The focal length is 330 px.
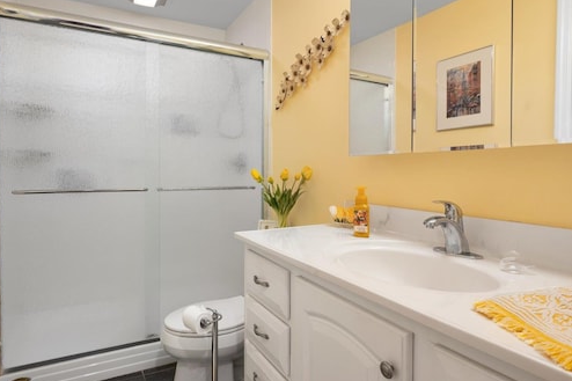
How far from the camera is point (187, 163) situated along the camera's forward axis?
6.64 ft

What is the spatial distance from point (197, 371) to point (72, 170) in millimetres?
1197

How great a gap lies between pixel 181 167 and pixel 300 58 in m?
0.96

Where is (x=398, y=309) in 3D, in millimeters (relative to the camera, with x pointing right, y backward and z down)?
(214, -674, 227)

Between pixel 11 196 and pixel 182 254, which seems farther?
pixel 182 254

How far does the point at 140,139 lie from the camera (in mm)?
1880

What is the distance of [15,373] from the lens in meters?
1.61

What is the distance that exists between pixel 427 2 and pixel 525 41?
0.39 metres

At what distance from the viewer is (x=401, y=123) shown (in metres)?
1.28

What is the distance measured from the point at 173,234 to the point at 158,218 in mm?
136

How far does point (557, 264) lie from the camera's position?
0.91m

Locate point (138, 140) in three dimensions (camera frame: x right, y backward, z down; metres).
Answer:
(-0.86, -1.87, -0.29)

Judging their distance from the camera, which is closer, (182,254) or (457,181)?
(457,181)

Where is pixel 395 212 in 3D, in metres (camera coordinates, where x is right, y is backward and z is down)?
(0.42, -1.36, 0.08)

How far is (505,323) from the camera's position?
0.58 meters

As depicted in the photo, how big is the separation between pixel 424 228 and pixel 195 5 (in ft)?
7.38

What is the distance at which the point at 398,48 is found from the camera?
1.27 meters

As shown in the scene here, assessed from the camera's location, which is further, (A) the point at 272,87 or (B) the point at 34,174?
(A) the point at 272,87

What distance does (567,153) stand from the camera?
90 cm

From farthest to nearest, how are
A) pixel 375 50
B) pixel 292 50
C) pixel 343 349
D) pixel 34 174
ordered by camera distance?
pixel 292 50 → pixel 34 174 → pixel 375 50 → pixel 343 349

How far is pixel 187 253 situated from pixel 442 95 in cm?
162

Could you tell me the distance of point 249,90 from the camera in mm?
2210

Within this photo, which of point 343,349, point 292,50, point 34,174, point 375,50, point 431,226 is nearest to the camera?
point 343,349
